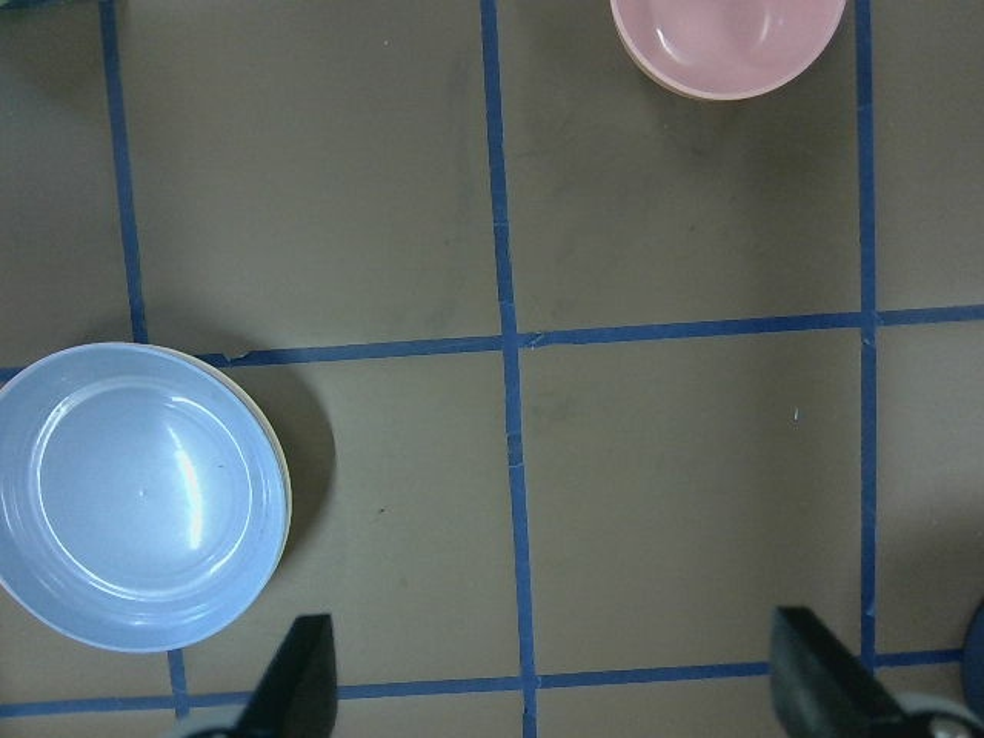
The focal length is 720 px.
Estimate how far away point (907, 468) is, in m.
0.480
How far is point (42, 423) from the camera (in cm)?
46.7
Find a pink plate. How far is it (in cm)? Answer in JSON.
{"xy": [712, 49], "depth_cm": 45.4}
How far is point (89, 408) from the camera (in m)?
0.472
